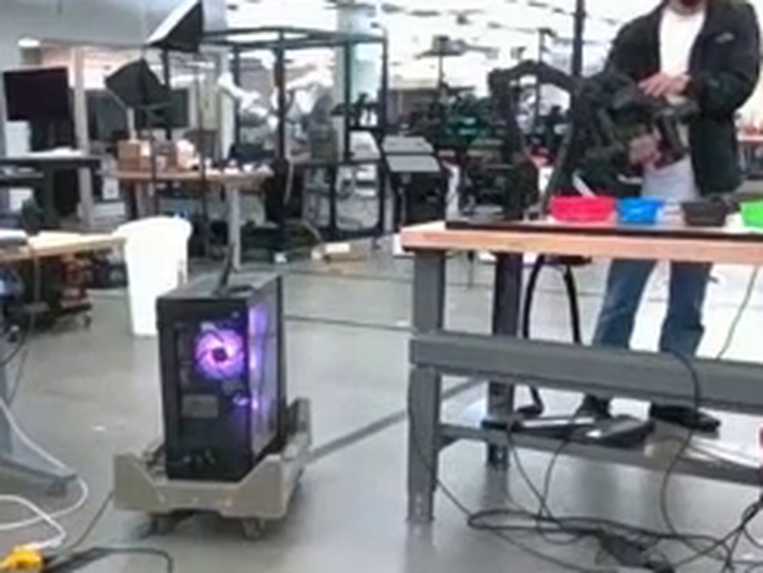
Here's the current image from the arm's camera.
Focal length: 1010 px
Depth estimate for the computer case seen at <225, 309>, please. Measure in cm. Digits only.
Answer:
242.2
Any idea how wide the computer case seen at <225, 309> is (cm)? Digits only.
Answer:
32.4
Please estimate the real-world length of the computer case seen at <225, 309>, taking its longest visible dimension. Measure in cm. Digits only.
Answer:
51.0
